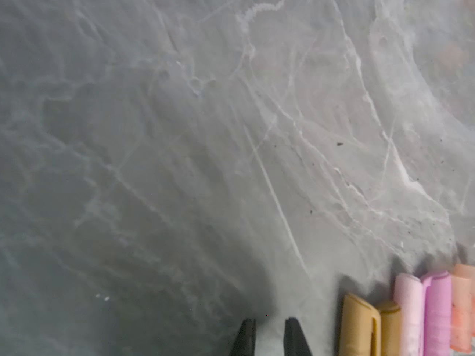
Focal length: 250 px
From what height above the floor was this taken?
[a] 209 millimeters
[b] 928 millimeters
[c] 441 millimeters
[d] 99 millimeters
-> [d] 99 millimeters
